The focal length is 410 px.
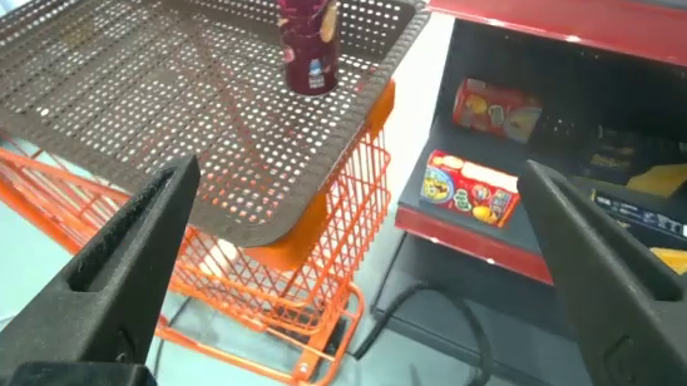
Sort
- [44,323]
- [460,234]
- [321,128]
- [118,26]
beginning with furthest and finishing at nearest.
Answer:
[460,234]
[118,26]
[321,128]
[44,323]

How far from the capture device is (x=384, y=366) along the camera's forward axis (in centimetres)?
98.8

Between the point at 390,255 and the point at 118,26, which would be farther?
the point at 390,255

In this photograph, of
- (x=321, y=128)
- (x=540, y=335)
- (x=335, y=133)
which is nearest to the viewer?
(x=335, y=133)

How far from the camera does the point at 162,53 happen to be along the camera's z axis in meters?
0.537

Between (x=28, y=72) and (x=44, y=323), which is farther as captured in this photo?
(x=28, y=72)

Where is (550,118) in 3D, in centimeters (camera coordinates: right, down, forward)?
(37.6, -13.6, 76.5)

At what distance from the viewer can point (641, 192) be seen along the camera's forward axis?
73.1cm

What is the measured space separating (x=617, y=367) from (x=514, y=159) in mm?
751

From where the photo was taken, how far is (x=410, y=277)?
3.370 ft

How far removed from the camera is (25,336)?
0.215 feet

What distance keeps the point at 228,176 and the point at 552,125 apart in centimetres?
62.5

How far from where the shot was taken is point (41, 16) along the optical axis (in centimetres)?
56.8

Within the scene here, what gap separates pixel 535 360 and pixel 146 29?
99.0cm

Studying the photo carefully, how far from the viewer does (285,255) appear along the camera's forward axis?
347mm

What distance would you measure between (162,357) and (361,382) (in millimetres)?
500

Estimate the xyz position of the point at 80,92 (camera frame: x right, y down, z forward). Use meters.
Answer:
(-0.321, -0.124, 0.486)

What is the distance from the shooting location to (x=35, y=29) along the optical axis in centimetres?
55.9

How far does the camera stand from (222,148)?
1.420ft

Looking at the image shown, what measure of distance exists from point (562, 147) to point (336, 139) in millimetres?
625

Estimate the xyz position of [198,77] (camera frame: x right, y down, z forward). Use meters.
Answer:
(-0.183, -0.146, 0.509)

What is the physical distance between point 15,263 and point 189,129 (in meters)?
1.254

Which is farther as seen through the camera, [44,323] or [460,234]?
[460,234]
